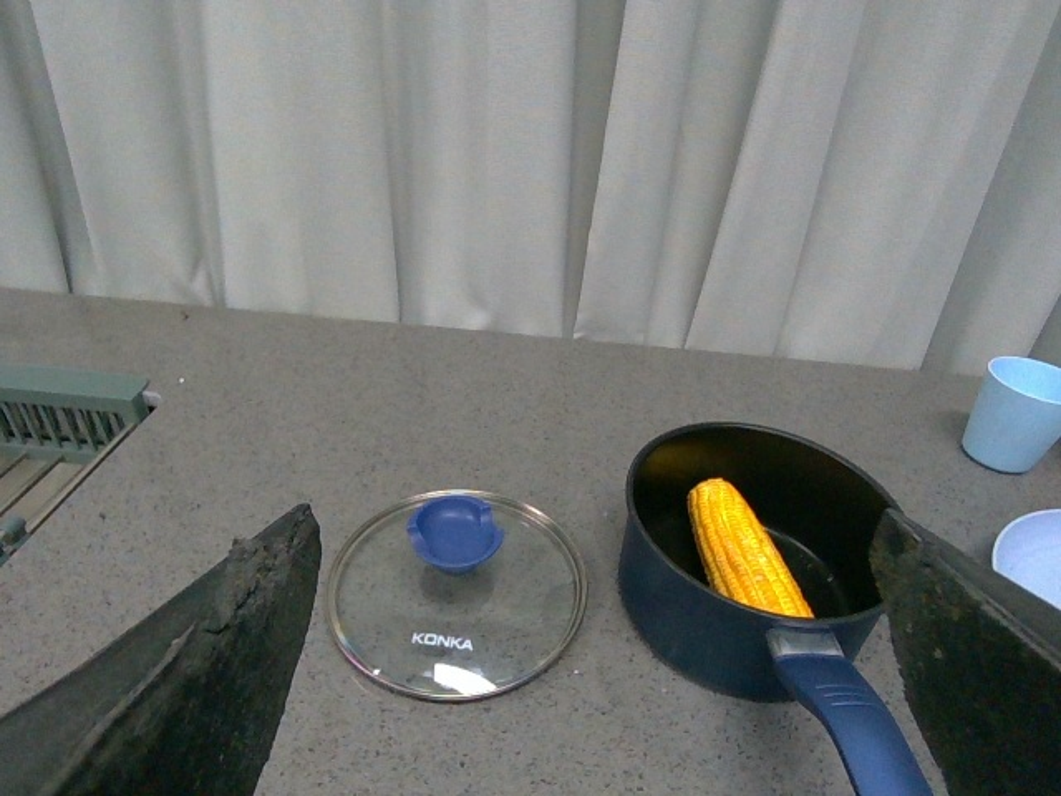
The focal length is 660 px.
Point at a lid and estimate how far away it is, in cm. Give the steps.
Location: (448, 621)
Edges: (329, 595), (586, 595)
Size in the image = 586 - 329 = 257 px
True size: about 16.6 cm
Depth = focal length * true size / size in the image = 660 * 16.6 / 257 = 42.6 cm
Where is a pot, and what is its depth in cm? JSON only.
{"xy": [819, 506], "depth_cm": 45.6}
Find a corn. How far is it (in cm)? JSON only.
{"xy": [746, 567], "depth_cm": 38.9}
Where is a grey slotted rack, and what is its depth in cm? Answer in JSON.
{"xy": [63, 418], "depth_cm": 60.9}
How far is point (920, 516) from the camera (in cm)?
53.4
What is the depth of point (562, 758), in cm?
34.7
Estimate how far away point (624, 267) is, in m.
0.689
